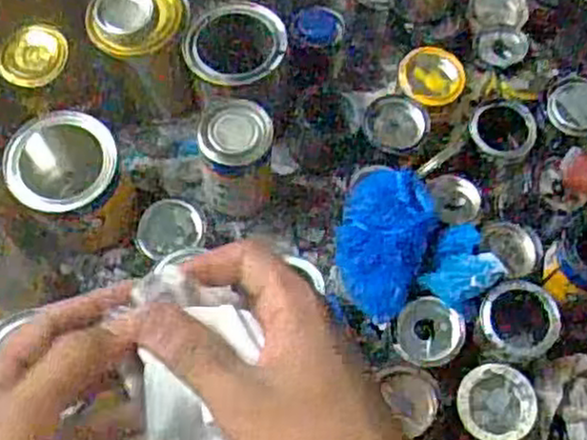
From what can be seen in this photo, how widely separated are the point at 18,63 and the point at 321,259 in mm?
373

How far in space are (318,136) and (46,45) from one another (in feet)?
0.971

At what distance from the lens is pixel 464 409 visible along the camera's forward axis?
2.303 feet

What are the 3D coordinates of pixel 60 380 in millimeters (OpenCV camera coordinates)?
(-95, 65, 308)

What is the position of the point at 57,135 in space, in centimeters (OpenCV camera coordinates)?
(-25.5, -9.1, 82.0)

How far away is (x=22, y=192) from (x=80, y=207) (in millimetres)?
57

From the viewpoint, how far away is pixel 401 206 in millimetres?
723

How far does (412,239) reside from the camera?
2.338 feet

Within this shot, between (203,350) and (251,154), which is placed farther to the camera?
(251,154)

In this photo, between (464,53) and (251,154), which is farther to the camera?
(464,53)

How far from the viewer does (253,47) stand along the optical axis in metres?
0.769

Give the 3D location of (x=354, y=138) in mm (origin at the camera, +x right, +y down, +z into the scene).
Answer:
(68, -90, 825)

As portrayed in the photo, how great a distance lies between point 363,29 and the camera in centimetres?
85.2

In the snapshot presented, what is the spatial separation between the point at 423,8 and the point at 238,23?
0.210 m

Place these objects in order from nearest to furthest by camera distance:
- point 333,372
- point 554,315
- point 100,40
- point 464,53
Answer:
point 333,372 → point 554,315 → point 100,40 → point 464,53

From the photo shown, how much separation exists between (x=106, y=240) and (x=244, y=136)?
207mm

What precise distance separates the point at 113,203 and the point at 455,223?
36.6cm

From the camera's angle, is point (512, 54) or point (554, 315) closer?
point (554, 315)

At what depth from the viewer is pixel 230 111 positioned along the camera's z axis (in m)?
0.729

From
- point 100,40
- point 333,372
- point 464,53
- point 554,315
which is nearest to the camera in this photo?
point 333,372

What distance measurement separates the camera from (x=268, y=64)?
756 millimetres

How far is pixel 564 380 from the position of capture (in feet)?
2.414

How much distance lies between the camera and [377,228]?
2.337ft
